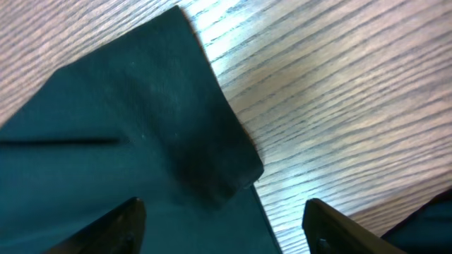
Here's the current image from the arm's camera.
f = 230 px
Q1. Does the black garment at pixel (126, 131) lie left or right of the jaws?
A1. left

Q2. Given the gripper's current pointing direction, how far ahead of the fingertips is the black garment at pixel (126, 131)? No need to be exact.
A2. 9 cm

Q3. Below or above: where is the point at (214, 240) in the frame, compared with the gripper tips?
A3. below

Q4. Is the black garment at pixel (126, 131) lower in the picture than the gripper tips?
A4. no

